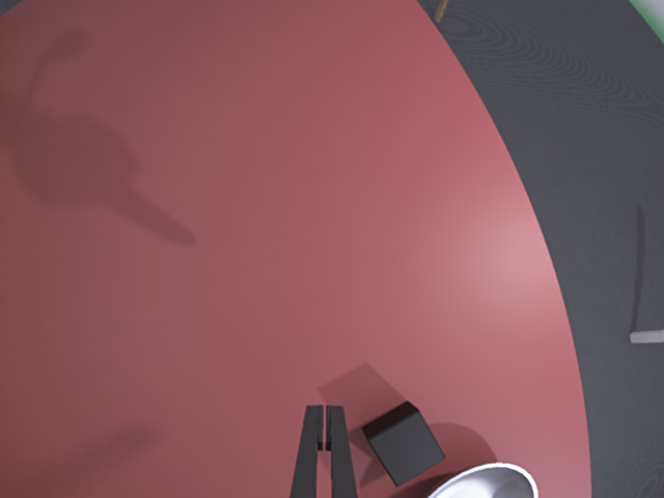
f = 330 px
Okay, the block at (404, 443) versus the surface at (459, 335): which one's closer to the camera?
(A) the surface at (459, 335)
(B) the block at (404, 443)
B
Checking: how far is the surface at (107, 270) from my camera right now?
(A) 50.0 centimeters
(B) 95.4 centimeters
(C) 182.0 centimeters
(D) 26.2 centimeters
D
Is the surface at (142, 9) at a shallower depth than the surface at (1, 162)?
(A) No
(B) Yes
A
Give me the range from the camera to the surface at (34, 191).
(A) 27.6 centimeters
(B) 55.0 centimeters
A
Tell me the distance from the camera to the surface at (408, 131).
(A) 30.4 centimeters
(B) 299.8 centimeters
(C) 65.2 centimeters
(D) 139.8 centimeters
A
Checking: how far is the surface at (512, 355) from my camera right now?
(A) 39.4 centimeters
(B) 26.0 centimeters
(C) 11.3 centimeters
(D) 17.1 centimeters
B
